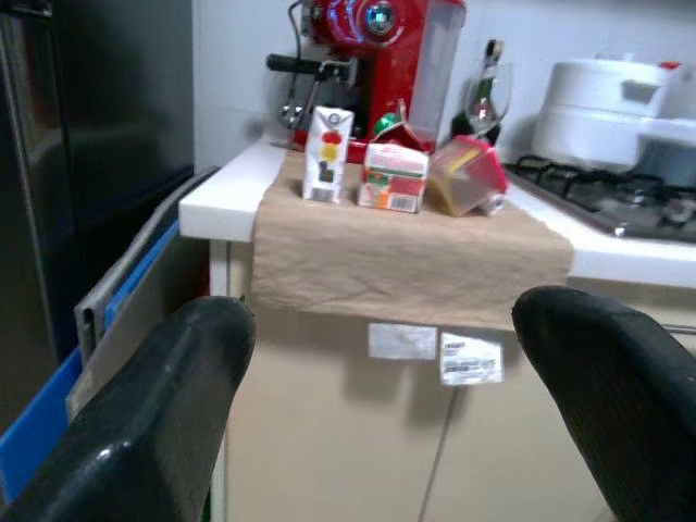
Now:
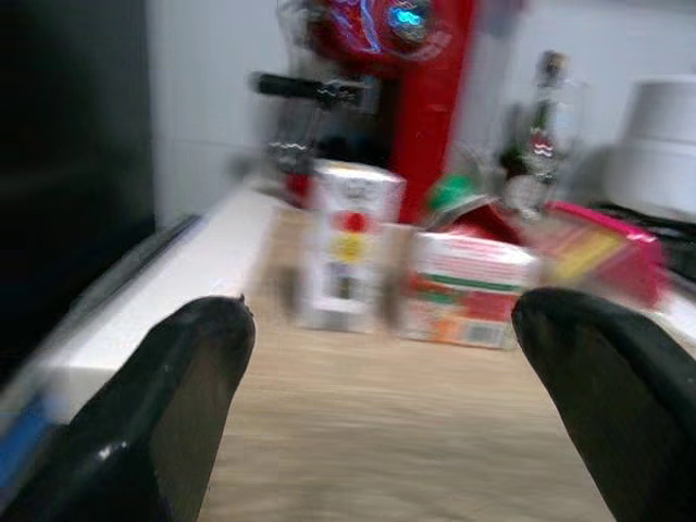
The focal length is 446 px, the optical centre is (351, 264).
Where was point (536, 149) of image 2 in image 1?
[480, 113]
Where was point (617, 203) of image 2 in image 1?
[539, 155]
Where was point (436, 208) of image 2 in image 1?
[379, 133]
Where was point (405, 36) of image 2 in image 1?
[377, 29]
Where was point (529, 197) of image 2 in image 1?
hidden
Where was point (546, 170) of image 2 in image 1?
[486, 129]
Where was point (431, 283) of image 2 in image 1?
[375, 172]
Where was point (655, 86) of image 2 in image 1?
[563, 66]
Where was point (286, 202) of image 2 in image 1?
[291, 150]
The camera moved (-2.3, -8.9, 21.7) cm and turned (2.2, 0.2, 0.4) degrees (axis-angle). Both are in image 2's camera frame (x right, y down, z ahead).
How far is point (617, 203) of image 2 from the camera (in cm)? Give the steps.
In image 1: (539, 155)
Lens distortion: small
Corrected for the turn = (539, 155) rotated by (-2.2, -0.2, -0.4) degrees = (535, 172)
Disparity in x = 535 - 617 = -82 px
Pixels from centre = 535 - 351 = 184 px
Depth = (focal length * move right - pixels from centre * move ahead) / disparity = (446 * (-2.3) - 184 * 21.7) / (-82) = (-1025.8 - 3992.8) / (-82) = -5018.6 / (-82) = 61.2 cm
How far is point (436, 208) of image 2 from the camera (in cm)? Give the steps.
In image 1: (379, 133)
Lens distortion: small
Corrected for the turn = (379, 133) rotated by (-2.2, -0.2, -0.4) degrees = (376, 151)
Disparity in x = 376 - 436 = -60 px
Pixels from centre = 376 - 351 = 25 px
Depth = (focal length * move right - pixels from centre * move ahead) / disparity = (446 * (-2.3) - 25 * 21.7) / (-60) = (-1025.8 - 542.5) / (-60) = -1568.3 / (-60) = 26.1 cm
